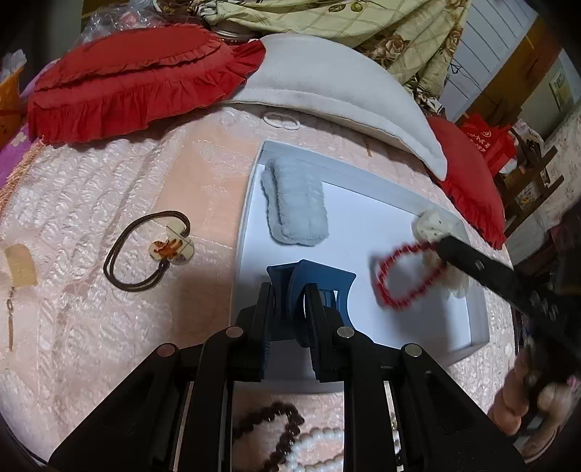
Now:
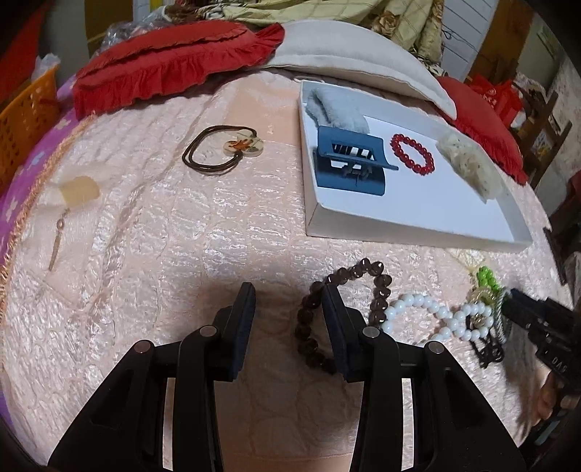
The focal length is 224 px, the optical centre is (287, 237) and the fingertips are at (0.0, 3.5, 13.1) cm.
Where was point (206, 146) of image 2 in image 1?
[130, 246]
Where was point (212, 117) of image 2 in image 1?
[143, 196]
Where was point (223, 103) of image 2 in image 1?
[160, 170]
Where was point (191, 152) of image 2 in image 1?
[113, 260]
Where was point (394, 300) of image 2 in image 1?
[306, 433]
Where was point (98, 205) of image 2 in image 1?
[37, 296]
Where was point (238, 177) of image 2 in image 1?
[160, 298]
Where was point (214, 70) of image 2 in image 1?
[157, 115]
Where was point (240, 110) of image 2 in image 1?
[179, 183]
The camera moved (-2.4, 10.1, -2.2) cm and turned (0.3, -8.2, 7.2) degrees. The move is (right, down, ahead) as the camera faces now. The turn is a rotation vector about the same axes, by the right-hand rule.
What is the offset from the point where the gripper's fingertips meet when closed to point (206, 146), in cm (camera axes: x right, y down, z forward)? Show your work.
Same point in image 1: (130, 246)
Lens distortion: too large to triangulate
Depth by eye ≈ 17.4 cm
Right of the camera ≈ -7.0 cm
Down from the camera ≈ -7.9 cm
From the fingertips = (right, down, depth) - fingertips = (-7.0, -7.9, 17.4) - (0.0, 3.5, 13.1) = (-7.0, -11.4, 4.3) cm
Would the fingertips close on that exact spot? no
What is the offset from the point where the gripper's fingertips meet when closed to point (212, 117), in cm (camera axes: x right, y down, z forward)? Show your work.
Same point in image 1: (143, 196)
Lens distortion: too large to triangulate
Depth by eye ≈ 19.3 cm
Right of the camera ≈ -7.5 cm
Down from the camera ≈ -12.1 cm
From the fingertips = (right, down, depth) - fingertips = (-7.5, -12.1, 19.3) - (0.0, 3.5, 13.1) = (-7.5, -15.6, 6.2) cm
Would the fingertips close on that exact spot? no
